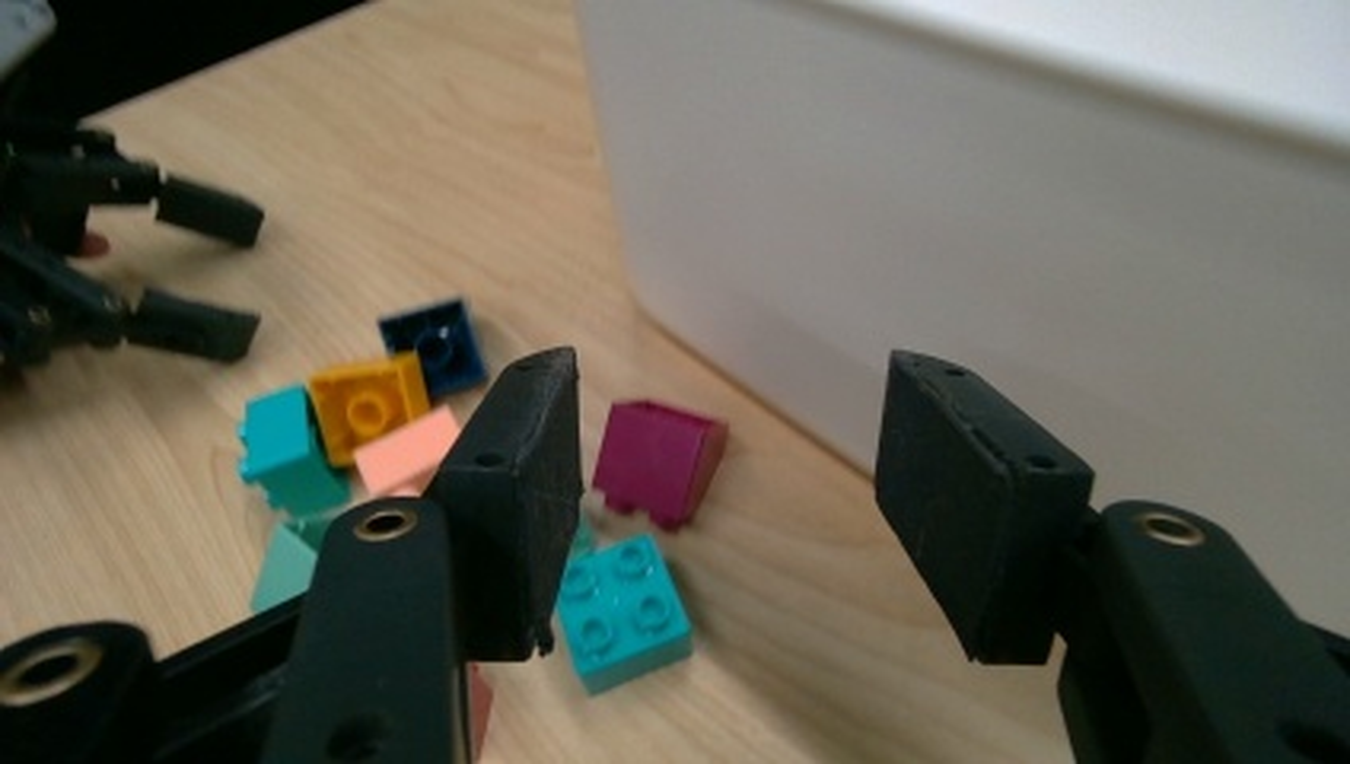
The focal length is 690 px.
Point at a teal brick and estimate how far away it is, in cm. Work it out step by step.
Position in the image: (625, 609)
Endpoints: (595, 552), (643, 673)
Span in the image = √((643 - 595)² + (673 - 552)²) = 130 px
True span ≈ 3.5 cm
Depth = focal length × true span / span in the image = 690 × 3.5 / 130 = 18.6 cm
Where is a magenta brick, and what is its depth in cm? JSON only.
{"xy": [660, 463], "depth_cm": 21.0}
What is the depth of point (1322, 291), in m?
0.096
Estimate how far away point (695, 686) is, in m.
0.190
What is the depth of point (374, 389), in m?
0.233
